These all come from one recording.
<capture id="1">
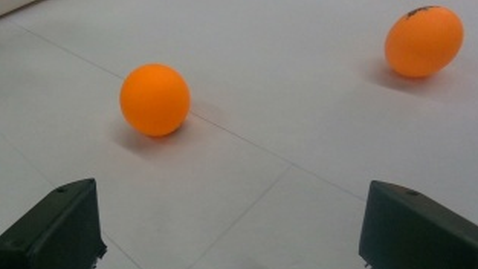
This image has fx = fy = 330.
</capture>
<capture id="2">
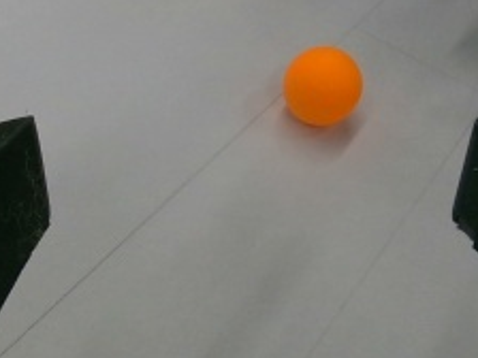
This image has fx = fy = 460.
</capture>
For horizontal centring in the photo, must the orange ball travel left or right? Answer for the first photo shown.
Right
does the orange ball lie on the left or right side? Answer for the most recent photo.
Right
